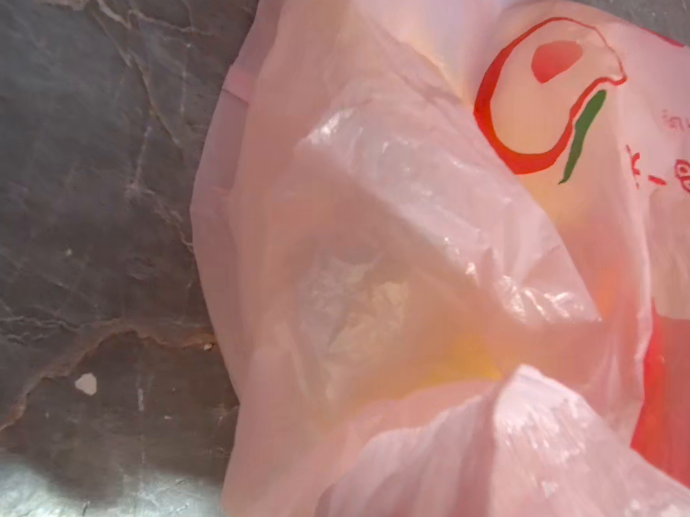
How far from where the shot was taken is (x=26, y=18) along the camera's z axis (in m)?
0.134

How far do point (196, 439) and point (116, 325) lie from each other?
47 mm

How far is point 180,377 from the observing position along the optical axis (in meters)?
0.159

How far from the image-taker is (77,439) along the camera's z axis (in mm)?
142

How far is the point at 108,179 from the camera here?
5.73 inches

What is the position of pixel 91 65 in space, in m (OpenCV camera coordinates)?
(-0.076, -0.054, 0.143)

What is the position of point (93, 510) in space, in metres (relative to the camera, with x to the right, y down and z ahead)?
(-0.080, 0.075, 0.144)

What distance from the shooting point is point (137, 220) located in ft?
0.494

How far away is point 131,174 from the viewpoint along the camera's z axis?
5.88 inches

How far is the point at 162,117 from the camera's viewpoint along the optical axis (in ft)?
0.506

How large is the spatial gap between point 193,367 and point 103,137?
0.075 m

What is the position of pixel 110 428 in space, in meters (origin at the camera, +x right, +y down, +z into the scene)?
(-0.075, 0.051, 0.147)

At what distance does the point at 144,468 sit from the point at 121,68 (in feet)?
0.398

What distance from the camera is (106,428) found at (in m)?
0.146

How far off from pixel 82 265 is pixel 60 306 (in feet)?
0.042

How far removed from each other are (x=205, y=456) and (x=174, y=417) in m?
0.018

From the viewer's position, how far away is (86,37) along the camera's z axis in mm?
142
